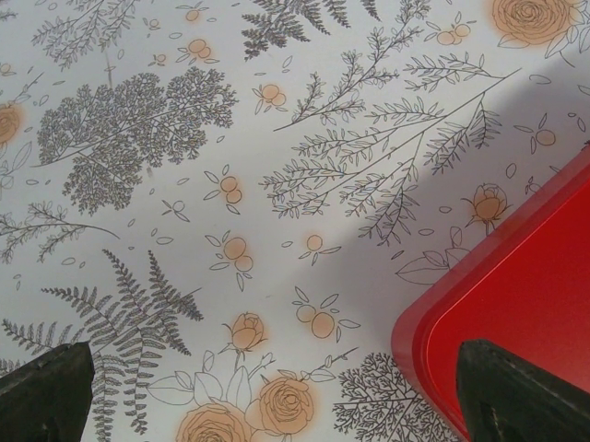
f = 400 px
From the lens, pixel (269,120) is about 23.2 centimetres away.
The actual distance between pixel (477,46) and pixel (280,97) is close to 11.4 centimetres.
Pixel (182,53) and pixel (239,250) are 13.3 centimetres apart.
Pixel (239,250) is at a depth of 21.5 centimetres.
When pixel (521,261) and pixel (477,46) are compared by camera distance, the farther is pixel (477,46).
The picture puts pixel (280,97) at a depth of 23.4 centimetres.
